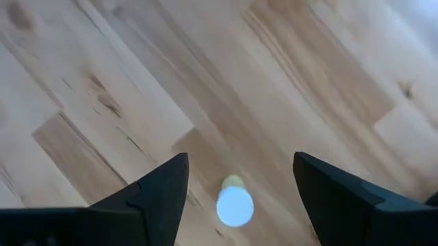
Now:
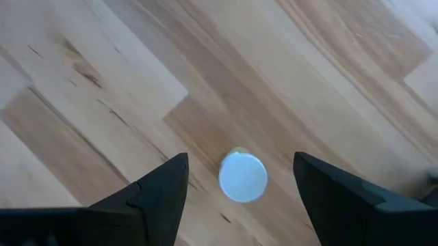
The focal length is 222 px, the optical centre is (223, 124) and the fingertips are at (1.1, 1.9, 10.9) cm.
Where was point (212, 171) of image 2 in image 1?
[210, 194]
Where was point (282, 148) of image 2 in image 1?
[269, 178]
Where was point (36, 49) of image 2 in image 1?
[68, 81]
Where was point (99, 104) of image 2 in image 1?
[118, 131]
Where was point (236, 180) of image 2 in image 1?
[230, 209]
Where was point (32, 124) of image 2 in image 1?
[60, 144]
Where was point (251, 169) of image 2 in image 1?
[241, 202]
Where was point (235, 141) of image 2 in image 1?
[230, 170]
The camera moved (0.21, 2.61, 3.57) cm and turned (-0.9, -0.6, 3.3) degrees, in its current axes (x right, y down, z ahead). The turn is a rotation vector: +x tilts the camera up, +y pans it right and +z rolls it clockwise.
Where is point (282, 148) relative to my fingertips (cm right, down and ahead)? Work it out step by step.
In image 1: (269, 178)
Lens distortion: small
Corrected for the turn = (269, 178) rotated by (0.9, 0.6, -3.3) degrees = (274, 172)
Shift in y = 172 - 148 = 24 px
Pixels from centre = 172 - 124 = 48 px
Depth = (focal length * move down - pixels from centre * move ahead) / shift = (222 * 2.61 - 48 * 3.57) / 24 = (579.42 - 171.36) / 24 = 408.06 / 24 = 17.0 cm
Right of the camera = (x - centre x) * depth / focal length = (282 - 223) * 17.0 / 222 = 4.5 cm
Down from the camera = (y - centre y) * depth / focal length = (148 - 124) * 17.0 / 222 = 1.8 cm
Offset = (right, down, depth) - fingertips = (4.5, 1.8, 17.0) - (1.1, 1.9, 10.9) = (3.4, -0.1, 6.1) cm
Would closing now pinch that exact spot? no
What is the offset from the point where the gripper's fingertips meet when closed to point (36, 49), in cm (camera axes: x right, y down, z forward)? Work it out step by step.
In image 1: (68, 81)
Lens distortion: small
Corrected for the turn = (68, 81) rotated by (0.9, 0.6, -3.3) degrees = (69, 87)
Shift in y = 87 - 49 = 38 px
Pixels from centre = 87 - 124 = -37 px
Depth = (focal length * move down - pixels from centre * move ahead) / shift = (222 * 2.61 - (-37) * 3.57) / 38 = (579.42 - (-132.09)) / 38 = 711.51 / 38 = 18.7 cm
Right of the camera ~ -16.0 cm
Down from the camera ~ -6.4 cm
Offset = (right, down, depth) - fingertips = (-16.0, -6.4, 18.7) - (1.1, 1.9, 10.9) = (-17.1, -8.3, 7.8) cm
Would closing now pinch that exact spot? no
